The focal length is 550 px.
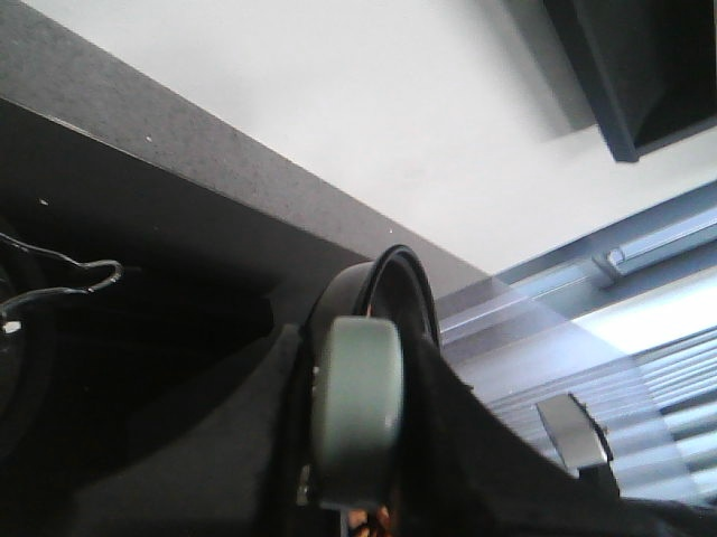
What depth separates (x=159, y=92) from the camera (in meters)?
0.487

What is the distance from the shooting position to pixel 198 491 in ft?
0.198

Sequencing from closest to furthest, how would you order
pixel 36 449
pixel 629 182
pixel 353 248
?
pixel 36 449 → pixel 353 248 → pixel 629 182

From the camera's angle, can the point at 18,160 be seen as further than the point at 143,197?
No

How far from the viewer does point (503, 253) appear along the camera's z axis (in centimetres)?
101.3

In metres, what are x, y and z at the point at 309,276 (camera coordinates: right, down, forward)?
(-0.050, 0.034, 0.556)

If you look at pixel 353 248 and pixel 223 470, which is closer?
pixel 223 470

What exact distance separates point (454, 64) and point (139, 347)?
393 millimetres

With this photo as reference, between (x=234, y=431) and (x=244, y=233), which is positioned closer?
(x=234, y=431)

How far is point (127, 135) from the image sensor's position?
0.429 metres

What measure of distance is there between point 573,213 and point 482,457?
908mm

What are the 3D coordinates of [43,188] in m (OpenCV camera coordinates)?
(-0.192, -0.034, 0.336)

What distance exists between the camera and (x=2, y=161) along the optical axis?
0.320 m

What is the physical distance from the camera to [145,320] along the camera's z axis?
1.154 feet

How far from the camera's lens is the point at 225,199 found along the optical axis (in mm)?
495

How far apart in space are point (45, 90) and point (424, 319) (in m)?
0.305

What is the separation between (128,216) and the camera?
387 millimetres

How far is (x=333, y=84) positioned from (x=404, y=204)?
27.9 cm

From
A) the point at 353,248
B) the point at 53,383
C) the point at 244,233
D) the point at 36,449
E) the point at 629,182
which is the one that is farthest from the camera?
the point at 629,182

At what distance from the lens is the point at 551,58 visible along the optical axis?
1.860ft

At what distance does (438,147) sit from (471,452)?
0.621 m

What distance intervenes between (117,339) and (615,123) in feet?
1.710

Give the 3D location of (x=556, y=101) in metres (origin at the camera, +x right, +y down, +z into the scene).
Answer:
(0.225, -0.163, 0.632)
